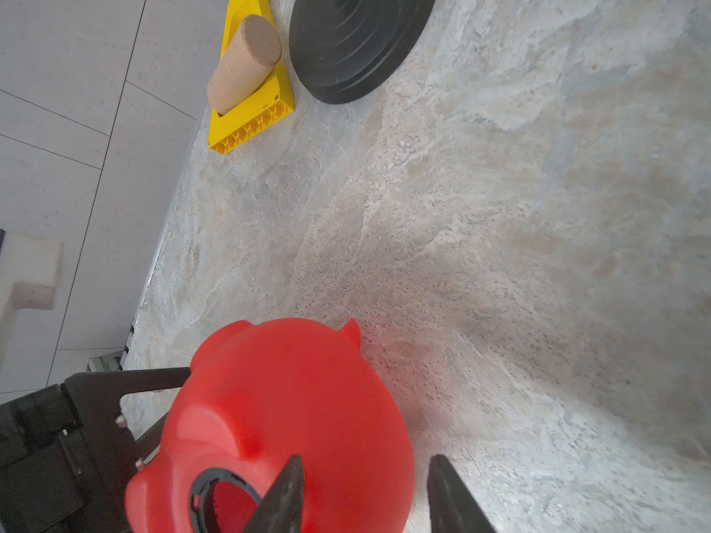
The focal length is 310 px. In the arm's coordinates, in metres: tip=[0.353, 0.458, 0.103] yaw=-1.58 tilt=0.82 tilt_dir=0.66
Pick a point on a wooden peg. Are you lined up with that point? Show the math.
Wooden peg: pixel (241, 67)
Where the gripper would land if it went straight down: (456, 415)
Error right in the picture ≈ -0.136 m
Error up in the picture ≈ 0.224 m
Picture right, in the arm's axes = (cos(yaw), sin(yaw)) = (cos(-1.58), sin(-1.58)) = (-0.009, -1.000)
Picture up, in the arm's axes = (-sin(yaw), cos(yaw)) = (1.000, -0.009)
Move = error right · picture right + error up · picture up = -0.136 · (-0.009, -1.000) + 0.224 · (1.000, -0.009) = (0.225, 0.134) m
Goal = tip + move = (0.353, 0.458) + (0.225, 0.134) = (0.578, 0.592) m
Length of the move = √(0.225² + 0.134²) = 0.262 m
Lined up (within 0.02 m)? 0.262 ≥ 0.02, so no
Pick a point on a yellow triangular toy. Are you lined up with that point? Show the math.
Yellow triangular toy: pixel (250, 114)
Where the gripper would land if it went straight down: (456, 415)
Error right in the picture ≈ -0.160 m
Error up in the picture ≈ 0.213 m
Picture right, in the arm's axes = (cos(yaw), sin(yaw)) = (cos(-1.58), sin(-1.58)) = (-0.009, -1.000)
Picture up, in the arm's axes = (-sin(yaw), cos(yaw)) = (1.000, -0.009)
Move = error right · picture right + error up · picture up = -0.160 · (-0.009, -1.000) + 0.213 · (1.000, -0.009) = (0.214, 0.158) m
Goal = tip + move = (0.353, 0.458) + (0.214, 0.158) = (0.567, 0.616) m
Length of the move = √(0.214² + 0.158²) = 0.266 m
Lined up (within 0.02 m)? 0.266 ≥ 0.02, so no
